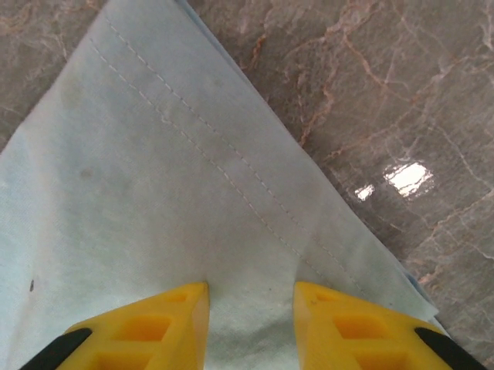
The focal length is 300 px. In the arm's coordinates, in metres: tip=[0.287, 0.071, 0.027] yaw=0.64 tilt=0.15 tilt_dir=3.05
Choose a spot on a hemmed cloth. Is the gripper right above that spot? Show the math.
Hemmed cloth: at (154, 177)
Spot straight below the gripper: (252, 289)
Offset right in the picture ~ -0.028 m
Offset up in the picture ~ 0.037 m
Picture right, in the arm's axes = (cos(yaw), sin(yaw)) = (cos(0.64), sin(0.64)) = (0.802, 0.597)
Picture up, in the arm's axes = (-sin(yaw), cos(yaw)) = (-0.597, 0.802)
Move = offset right * picture right + offset up * picture up = -0.028 * (0.802, 0.597) + 0.037 * (-0.597, 0.802) = (-0.045, 0.013) m
Goal = tip + move = (0.287, 0.071) + (-0.045, 0.013) = (0.242, 0.084) m
Distance to move = sqrt((-0.045)**2 + 0.013**2) = 0.047 m
Lined up (within 0.02 m)? 0.047 >= 0.02, so no
